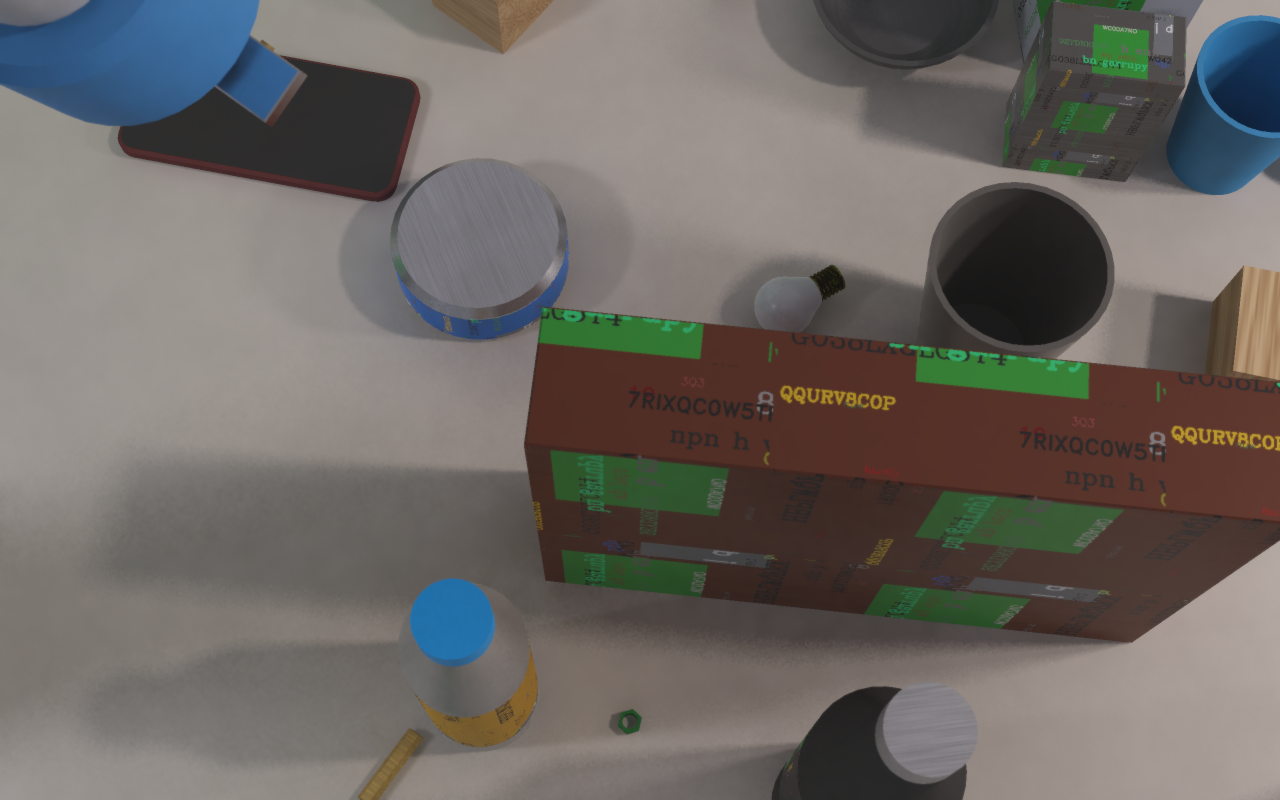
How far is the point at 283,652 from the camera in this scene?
0.767m

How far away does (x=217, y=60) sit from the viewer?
1.463 feet

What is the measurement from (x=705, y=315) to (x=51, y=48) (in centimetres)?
45.3

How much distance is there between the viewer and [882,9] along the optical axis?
0.882 metres

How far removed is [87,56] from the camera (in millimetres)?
410

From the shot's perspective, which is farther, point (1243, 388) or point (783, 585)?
point (783, 585)

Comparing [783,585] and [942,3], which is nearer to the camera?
[783,585]

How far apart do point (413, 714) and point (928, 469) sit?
29.0cm

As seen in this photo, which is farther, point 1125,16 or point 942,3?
point 942,3

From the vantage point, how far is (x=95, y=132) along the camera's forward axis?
2.806 feet

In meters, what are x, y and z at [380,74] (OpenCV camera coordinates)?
(-0.133, -0.167, 0.860)

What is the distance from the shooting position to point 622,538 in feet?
2.277

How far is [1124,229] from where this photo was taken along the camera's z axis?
0.846 metres

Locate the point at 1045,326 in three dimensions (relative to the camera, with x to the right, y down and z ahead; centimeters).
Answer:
(19.1, -3.5, 79.3)

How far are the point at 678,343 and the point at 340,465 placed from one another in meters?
0.255

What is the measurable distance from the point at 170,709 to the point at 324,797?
0.082 meters

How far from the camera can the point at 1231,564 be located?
63.7 centimetres
